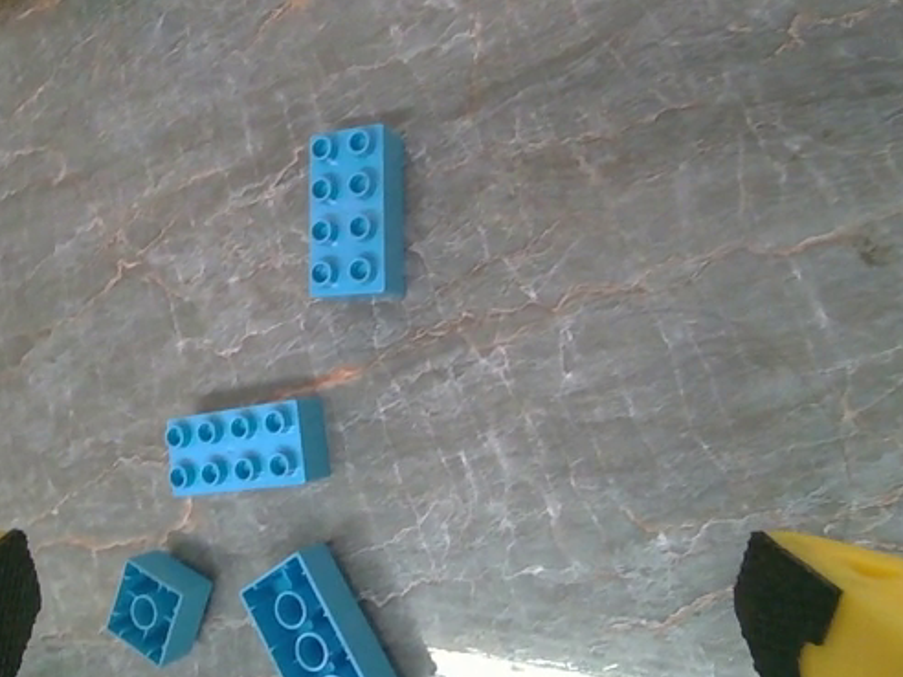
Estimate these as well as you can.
### Which way does the light blue brick at (257, 446) travel if it's shoved outward, away from the photo's middle, left or right?
a: right b: left
b

### Panning which way, right or left, would be a mistake if you want the light blue brick at (257, 446) centred in the shot?
a: right b: left
a

